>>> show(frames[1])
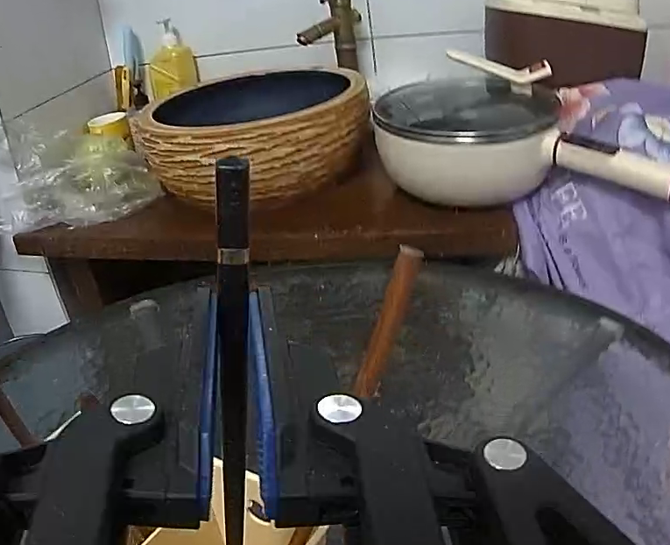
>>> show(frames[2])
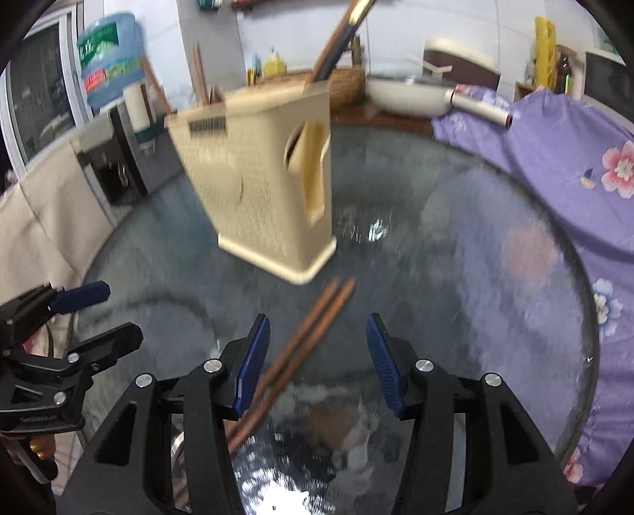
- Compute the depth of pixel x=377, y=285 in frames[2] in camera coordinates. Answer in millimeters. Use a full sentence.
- Pixel x=377, y=285 in frames[2] lies at roughly 212 mm from the camera.
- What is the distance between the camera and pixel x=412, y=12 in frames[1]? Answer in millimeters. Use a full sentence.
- Pixel x=412, y=12 in frames[1] sits 976 mm from the camera.
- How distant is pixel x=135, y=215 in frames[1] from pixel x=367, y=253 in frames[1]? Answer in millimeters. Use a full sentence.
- The direct distance between pixel x=367, y=253 in frames[1] and pixel x=135, y=215 in frames[1] works out to 384 mm.
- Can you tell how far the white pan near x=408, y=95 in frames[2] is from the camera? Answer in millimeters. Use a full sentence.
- The photo places the white pan near x=408, y=95 in frames[2] at a depth of 520 mm.
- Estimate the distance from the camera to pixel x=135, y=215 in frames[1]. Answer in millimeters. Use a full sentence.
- Seen from the camera, pixel x=135, y=215 in frames[1] lies at a depth of 825 mm.
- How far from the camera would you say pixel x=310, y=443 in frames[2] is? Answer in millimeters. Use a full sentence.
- The distance between the lens and pixel x=310, y=443 in frames[2] is 126 mm.
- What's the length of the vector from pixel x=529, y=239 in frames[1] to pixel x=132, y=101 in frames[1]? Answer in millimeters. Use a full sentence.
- The distance from pixel x=529, y=239 in frames[1] to pixel x=132, y=101 in frames[1] is 835 mm.
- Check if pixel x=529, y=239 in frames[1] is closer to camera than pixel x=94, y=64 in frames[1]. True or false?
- true
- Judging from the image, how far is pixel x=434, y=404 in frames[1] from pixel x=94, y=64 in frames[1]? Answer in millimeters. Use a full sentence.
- Taking depth into account, pixel x=434, y=404 in frames[1] and pixel x=94, y=64 in frames[1] are 994 mm apart.
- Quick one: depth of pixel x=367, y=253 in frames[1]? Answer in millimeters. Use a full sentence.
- The estimated depth of pixel x=367, y=253 in frames[1] from the camera is 722 mm.
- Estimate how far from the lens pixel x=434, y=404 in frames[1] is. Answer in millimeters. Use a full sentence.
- Pixel x=434, y=404 in frames[1] appears at a camera distance of 456 mm.
